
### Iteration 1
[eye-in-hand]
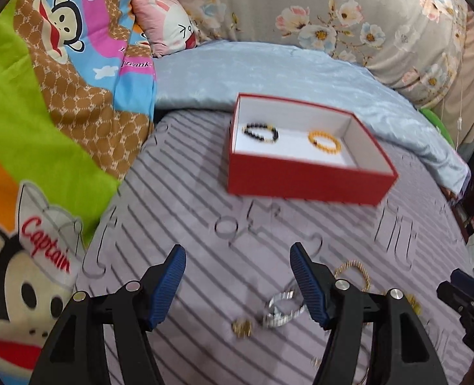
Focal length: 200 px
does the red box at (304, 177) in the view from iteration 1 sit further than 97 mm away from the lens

yes

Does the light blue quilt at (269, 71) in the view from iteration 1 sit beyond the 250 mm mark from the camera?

yes


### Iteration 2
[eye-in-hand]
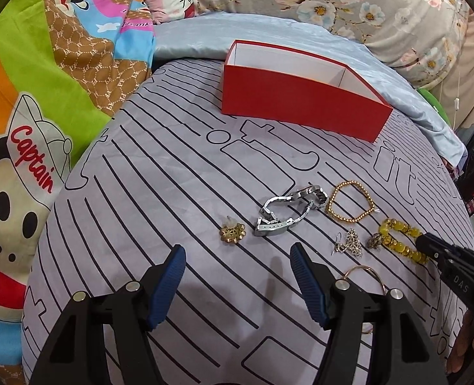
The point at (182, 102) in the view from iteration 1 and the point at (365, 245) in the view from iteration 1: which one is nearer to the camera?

point at (365, 245) in the view from iteration 1

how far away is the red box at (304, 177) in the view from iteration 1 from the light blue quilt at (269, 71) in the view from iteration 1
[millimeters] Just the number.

479

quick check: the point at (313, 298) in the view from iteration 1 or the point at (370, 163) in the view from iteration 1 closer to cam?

point at (313, 298) in the view from iteration 1

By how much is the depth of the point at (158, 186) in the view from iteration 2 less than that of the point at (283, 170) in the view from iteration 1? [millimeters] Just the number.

49

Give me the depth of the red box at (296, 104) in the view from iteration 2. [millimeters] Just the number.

213

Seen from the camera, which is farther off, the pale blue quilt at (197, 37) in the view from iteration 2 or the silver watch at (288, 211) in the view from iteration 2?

pale blue quilt

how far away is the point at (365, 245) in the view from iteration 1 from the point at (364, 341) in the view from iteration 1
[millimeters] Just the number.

120

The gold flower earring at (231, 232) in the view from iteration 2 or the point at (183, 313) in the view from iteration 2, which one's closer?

point at (183, 313) in the view from iteration 2

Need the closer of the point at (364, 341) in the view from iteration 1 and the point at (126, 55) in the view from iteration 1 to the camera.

point at (364, 341) in the view from iteration 1

